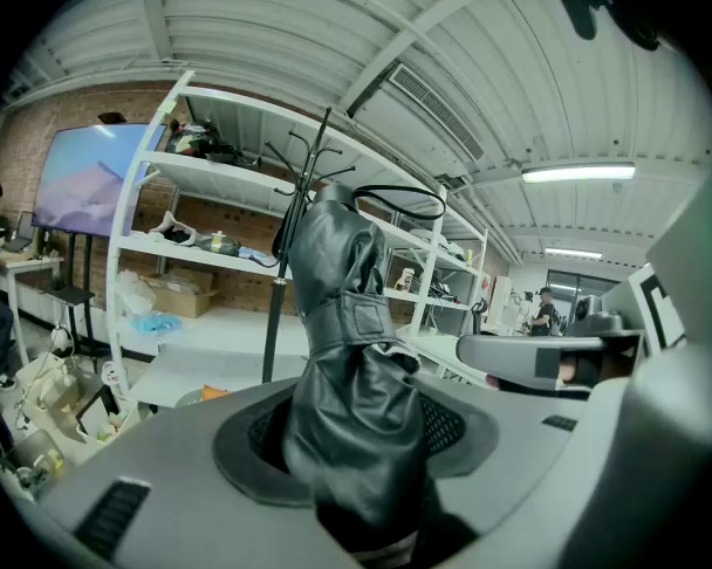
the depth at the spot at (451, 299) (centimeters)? 163.4
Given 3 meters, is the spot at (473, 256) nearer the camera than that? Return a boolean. True
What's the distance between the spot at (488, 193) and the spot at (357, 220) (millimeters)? 3366
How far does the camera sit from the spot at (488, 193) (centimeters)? 229.2
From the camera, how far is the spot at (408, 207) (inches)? 66.1
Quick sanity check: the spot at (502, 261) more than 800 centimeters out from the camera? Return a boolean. False
